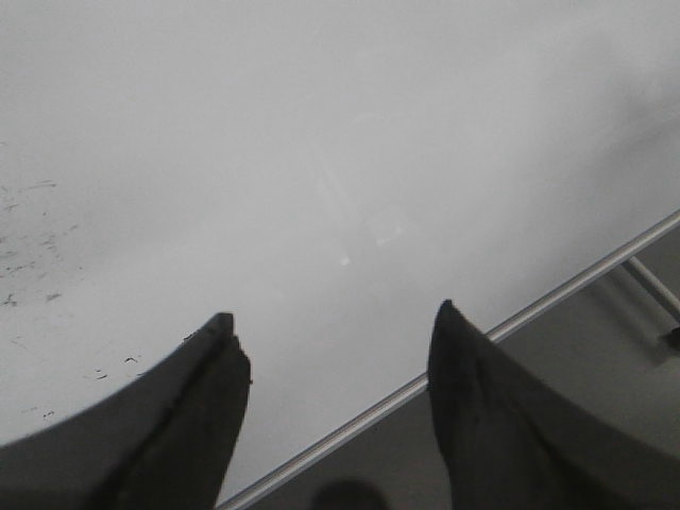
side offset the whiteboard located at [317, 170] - Left: 0.4 inches
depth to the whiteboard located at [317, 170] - 13.0 inches
